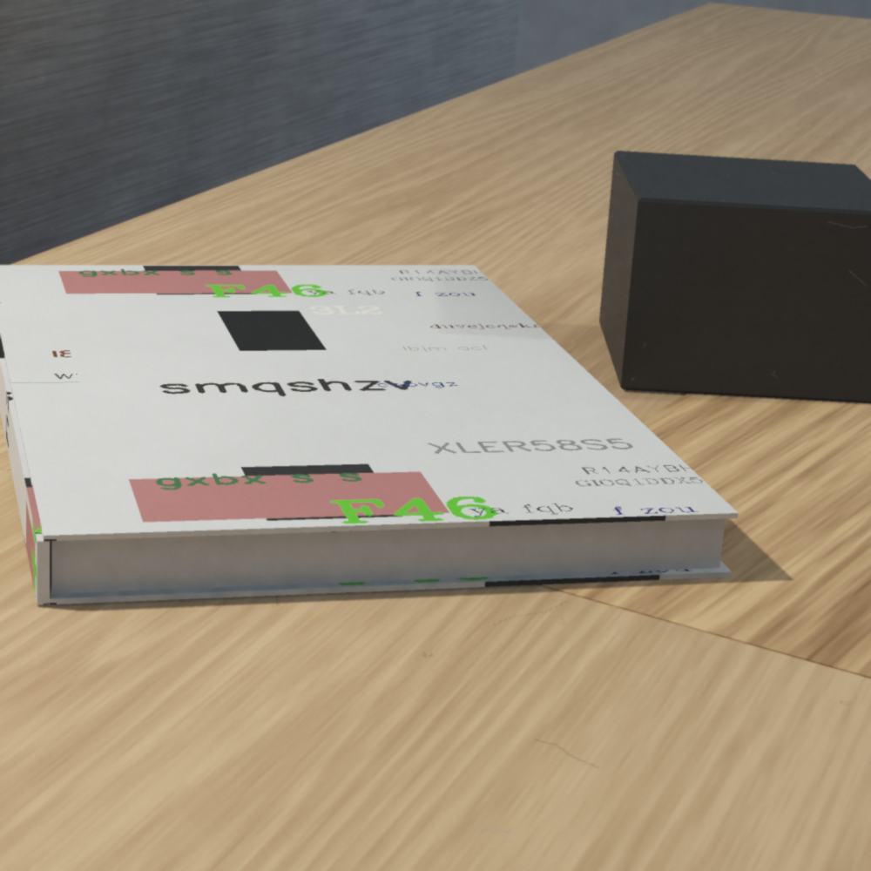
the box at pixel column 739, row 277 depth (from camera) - 47.4 cm
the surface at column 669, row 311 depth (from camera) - 47.7 cm
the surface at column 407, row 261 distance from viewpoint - 58.8 cm
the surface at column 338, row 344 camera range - 46.0 cm
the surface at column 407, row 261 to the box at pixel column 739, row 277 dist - 13.7 cm
